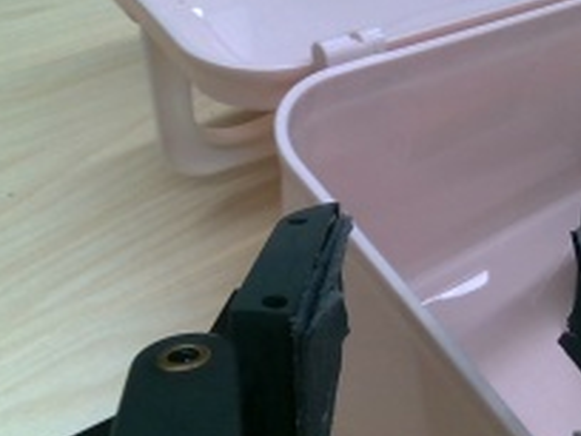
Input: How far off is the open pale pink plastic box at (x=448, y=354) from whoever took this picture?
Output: 9.1 cm
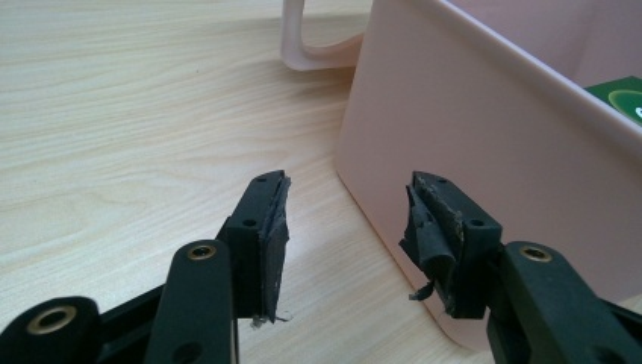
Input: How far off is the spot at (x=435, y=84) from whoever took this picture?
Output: 12.6 cm
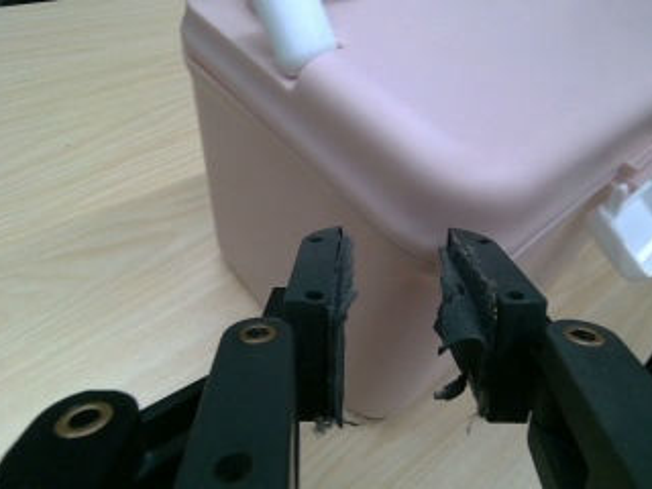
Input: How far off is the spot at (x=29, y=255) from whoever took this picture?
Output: 26.1 cm
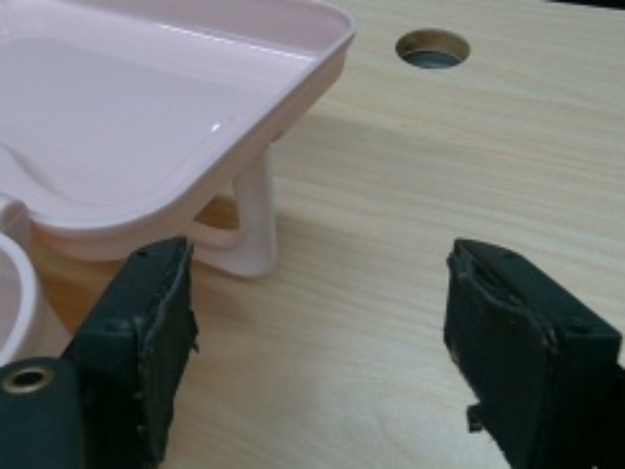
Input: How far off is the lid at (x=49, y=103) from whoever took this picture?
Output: 22.3 cm
